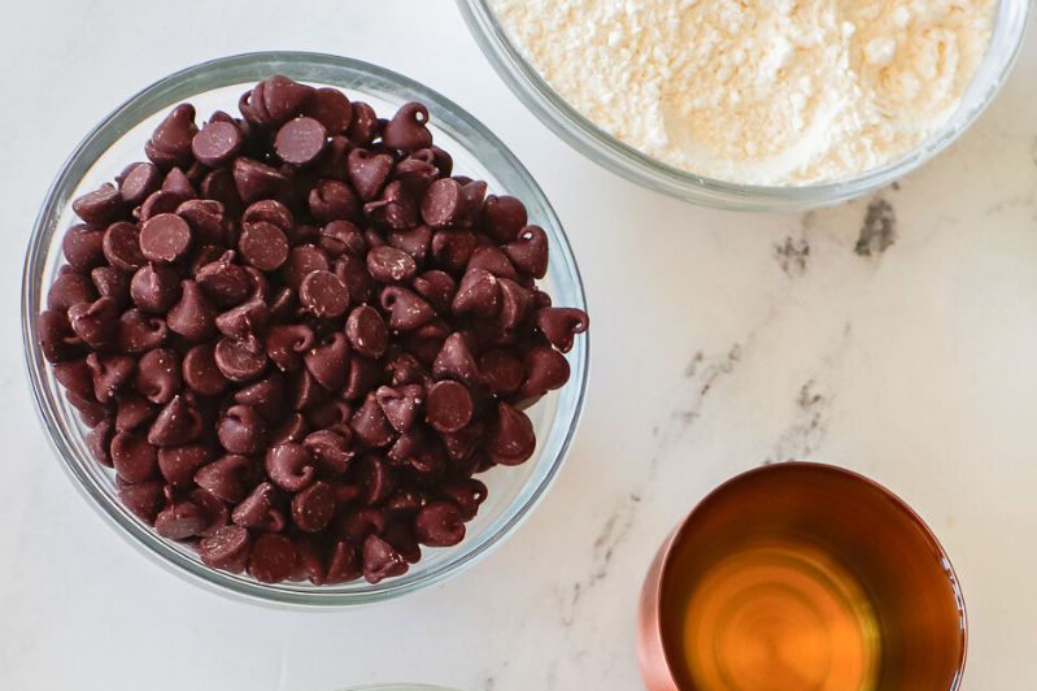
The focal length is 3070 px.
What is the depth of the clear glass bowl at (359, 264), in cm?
68.1
